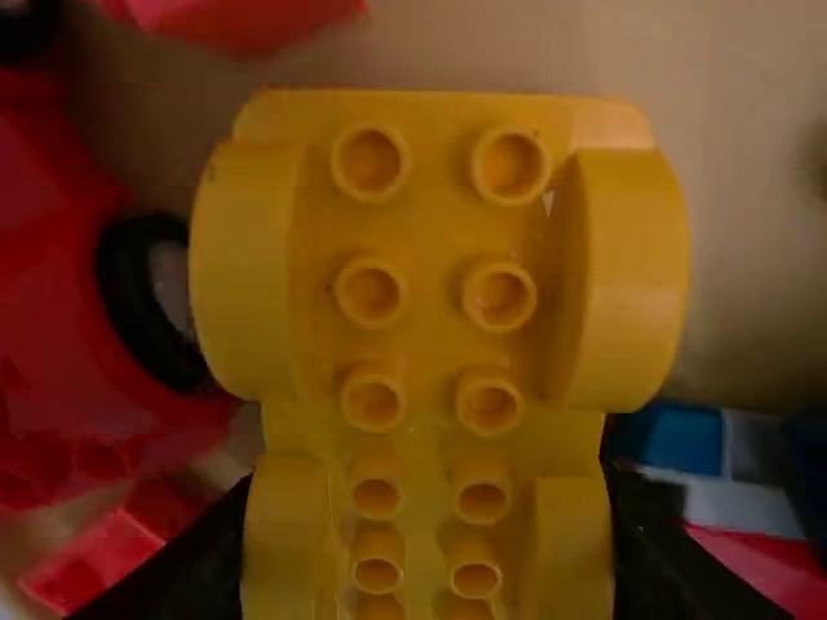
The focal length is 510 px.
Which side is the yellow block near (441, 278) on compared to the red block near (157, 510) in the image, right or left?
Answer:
Right.
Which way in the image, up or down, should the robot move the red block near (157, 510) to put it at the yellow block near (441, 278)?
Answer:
Up.
